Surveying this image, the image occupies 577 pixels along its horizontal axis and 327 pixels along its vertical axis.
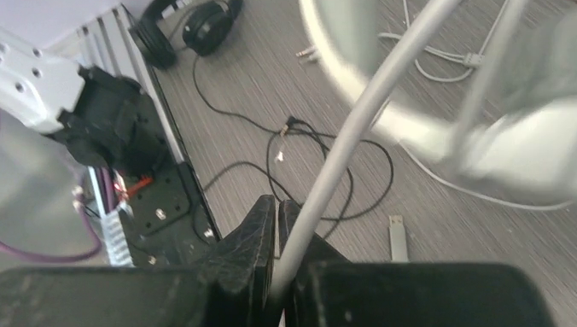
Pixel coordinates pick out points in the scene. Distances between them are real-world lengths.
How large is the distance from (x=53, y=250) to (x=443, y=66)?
0.522m

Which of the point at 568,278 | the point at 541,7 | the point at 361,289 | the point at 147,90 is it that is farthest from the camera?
the point at 147,90

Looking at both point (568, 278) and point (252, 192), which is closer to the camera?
point (568, 278)

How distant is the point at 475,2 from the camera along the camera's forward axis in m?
0.444

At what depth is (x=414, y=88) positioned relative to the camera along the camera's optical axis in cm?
42.0

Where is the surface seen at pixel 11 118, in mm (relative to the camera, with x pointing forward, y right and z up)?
(574, -441, 72)

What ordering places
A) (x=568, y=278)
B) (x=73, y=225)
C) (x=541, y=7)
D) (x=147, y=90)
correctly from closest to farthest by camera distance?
(x=568, y=278), (x=541, y=7), (x=73, y=225), (x=147, y=90)

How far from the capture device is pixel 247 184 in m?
0.426

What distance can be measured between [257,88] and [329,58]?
0.352 meters

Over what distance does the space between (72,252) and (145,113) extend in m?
0.197

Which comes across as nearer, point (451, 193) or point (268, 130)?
point (451, 193)

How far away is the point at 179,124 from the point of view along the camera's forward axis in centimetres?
48.5

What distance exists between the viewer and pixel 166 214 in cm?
42.7

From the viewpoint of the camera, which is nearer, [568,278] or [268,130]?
[568,278]

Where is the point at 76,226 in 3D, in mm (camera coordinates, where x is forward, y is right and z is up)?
(462, -270, -80)

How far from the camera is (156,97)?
513mm

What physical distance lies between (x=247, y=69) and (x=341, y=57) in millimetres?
378

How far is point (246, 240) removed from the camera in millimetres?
98

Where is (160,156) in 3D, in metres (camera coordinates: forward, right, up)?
(0.450, -0.158, 0.008)

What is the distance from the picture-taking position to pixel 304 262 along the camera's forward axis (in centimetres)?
8.3

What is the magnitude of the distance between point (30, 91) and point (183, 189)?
185 mm

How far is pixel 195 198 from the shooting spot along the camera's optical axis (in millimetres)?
434

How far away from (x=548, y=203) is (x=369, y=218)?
0.163m
